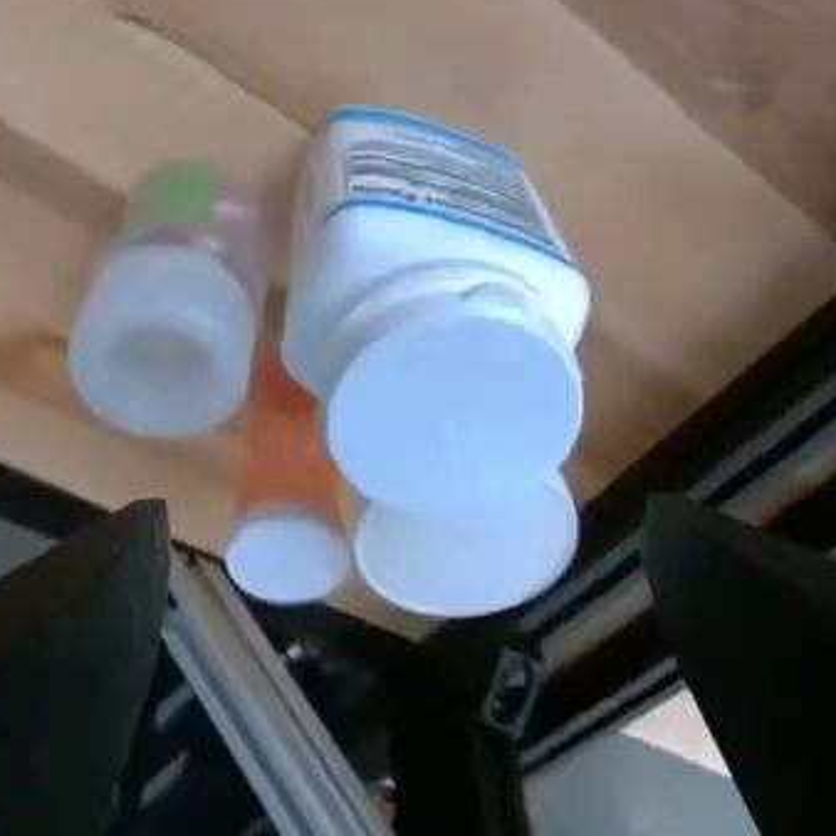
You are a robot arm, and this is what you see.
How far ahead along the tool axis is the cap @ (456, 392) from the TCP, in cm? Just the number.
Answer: 2.1
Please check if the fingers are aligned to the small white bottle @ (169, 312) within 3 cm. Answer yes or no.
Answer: no
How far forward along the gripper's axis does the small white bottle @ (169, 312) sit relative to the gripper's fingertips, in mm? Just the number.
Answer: 47
